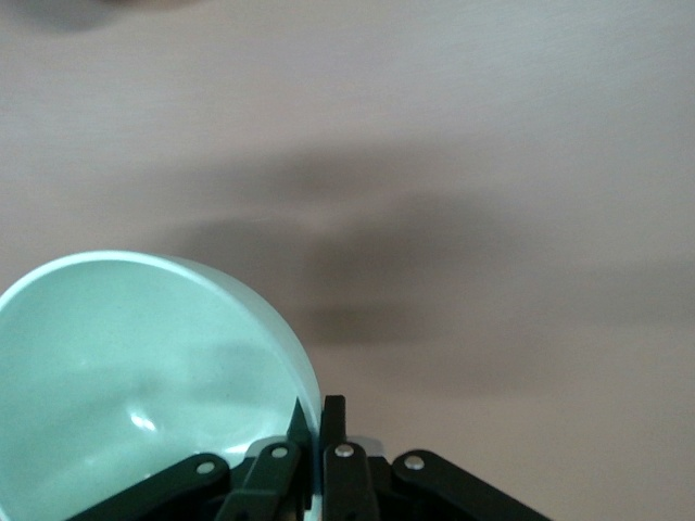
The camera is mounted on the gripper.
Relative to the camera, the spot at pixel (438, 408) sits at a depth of 28 cm.
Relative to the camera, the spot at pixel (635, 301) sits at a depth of 24 cm.
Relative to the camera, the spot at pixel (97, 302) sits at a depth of 16 cm.
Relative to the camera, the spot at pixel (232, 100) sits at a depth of 24 cm.
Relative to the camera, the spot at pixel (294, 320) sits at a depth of 28 cm.
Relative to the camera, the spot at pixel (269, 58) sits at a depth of 22 cm.
